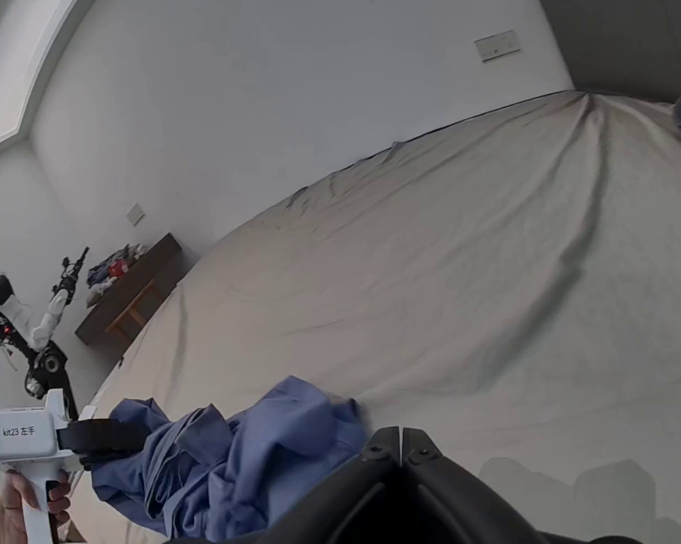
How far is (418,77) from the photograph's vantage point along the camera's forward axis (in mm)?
1093

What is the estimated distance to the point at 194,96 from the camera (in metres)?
1.335

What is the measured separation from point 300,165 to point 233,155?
363mm

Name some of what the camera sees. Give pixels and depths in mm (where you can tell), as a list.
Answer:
- low bench (130, 288): 1525 mm
- shirt (239, 454)

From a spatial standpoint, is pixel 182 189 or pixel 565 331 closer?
pixel 565 331

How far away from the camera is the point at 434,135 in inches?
42.52

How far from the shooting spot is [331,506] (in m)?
0.059

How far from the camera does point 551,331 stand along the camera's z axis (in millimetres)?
208

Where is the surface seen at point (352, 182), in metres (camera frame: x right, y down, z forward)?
(0.036, -0.309, 1.059)

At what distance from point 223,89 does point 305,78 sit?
415mm

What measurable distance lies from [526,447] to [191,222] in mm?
1950

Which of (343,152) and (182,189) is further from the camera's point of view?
(182,189)

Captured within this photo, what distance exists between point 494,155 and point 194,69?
1452 mm

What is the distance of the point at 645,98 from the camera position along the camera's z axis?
46.2 centimetres

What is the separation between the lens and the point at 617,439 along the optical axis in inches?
4.59

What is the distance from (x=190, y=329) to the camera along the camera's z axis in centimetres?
75.8

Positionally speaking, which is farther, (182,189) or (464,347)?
(182,189)

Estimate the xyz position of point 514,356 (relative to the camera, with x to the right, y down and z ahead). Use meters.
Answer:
(0.134, 0.065, 0.213)
